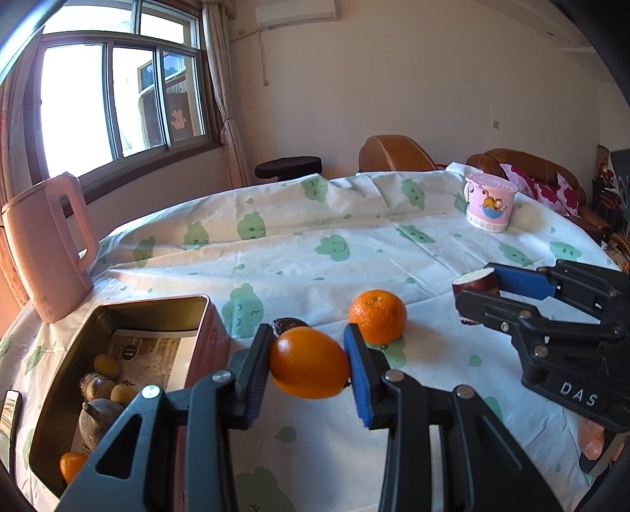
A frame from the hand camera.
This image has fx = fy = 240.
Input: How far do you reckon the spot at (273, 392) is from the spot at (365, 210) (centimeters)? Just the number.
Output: 30.4
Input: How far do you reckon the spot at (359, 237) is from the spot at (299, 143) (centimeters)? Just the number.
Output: 225.5
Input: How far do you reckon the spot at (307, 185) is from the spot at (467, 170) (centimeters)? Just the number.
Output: 37.9
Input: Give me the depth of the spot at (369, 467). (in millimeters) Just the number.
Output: 102
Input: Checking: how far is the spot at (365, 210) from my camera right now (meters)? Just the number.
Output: 0.369
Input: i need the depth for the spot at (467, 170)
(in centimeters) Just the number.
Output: 43.0
